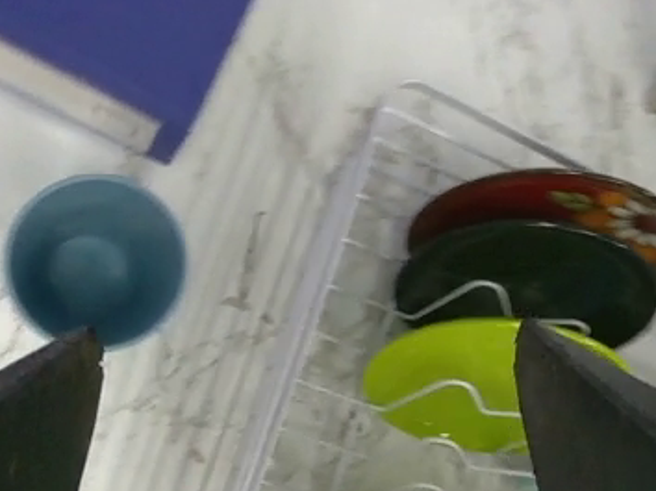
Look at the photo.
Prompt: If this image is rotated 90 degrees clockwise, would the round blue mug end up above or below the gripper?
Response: Above.

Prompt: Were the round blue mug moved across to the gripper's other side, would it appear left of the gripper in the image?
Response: No.

